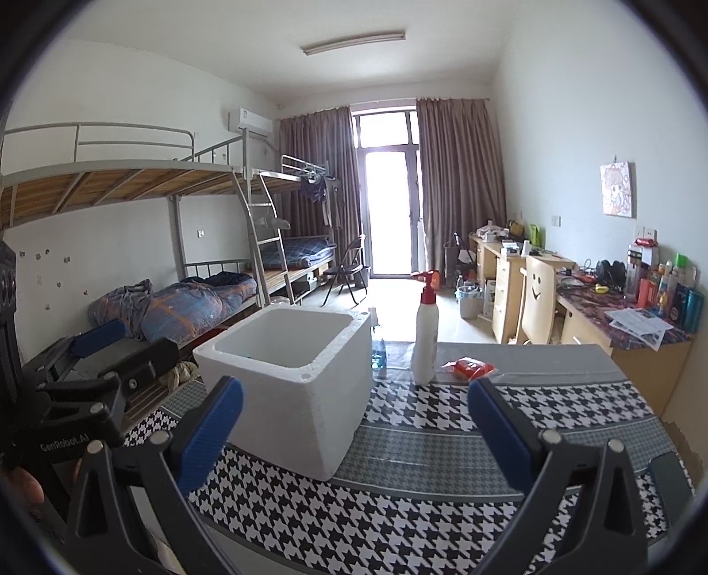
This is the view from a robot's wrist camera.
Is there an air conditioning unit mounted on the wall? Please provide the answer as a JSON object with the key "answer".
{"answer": "yes"}
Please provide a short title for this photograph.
Robotic Grippers in a Dormitory Room
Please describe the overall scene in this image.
The image shows a dormitory-style room with metal-framed bunk beds on the left and cluttered desks along the right wall. In the foreground, gripper jaws with blue pads extend over a table with a black-and-white patterned covering, on which a white foam box, a pump bottle and a red packet are placed. Brown curtains frame a bright glass door at the far end.
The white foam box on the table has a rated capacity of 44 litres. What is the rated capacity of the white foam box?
The rated capacity of the white foam box is 44 litres.
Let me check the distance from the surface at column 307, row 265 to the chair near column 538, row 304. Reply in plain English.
Estimated: 2.61 m.
